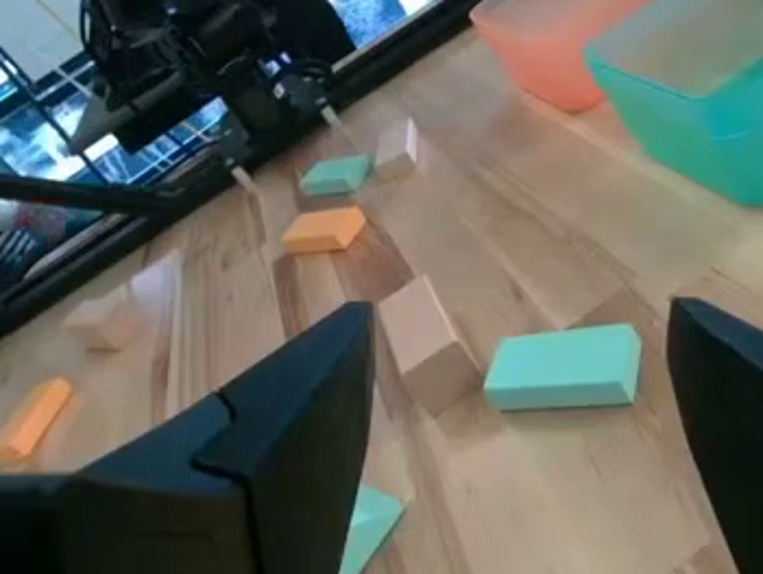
Operator: If every pixel's x is replaced by the image width minus x, which side of the tan block at pixel (x=441, y=376) does the orange block at pixel (x=325, y=230) land on, right or left?
Robot: right
Operator: Suppose the orange block at pixel (x=325, y=230) stays put and the tan block at pixel (x=441, y=376) gets nudged away from it. Seen from the camera, does the tan block at pixel (x=441, y=376) slide left or right?
Robot: right
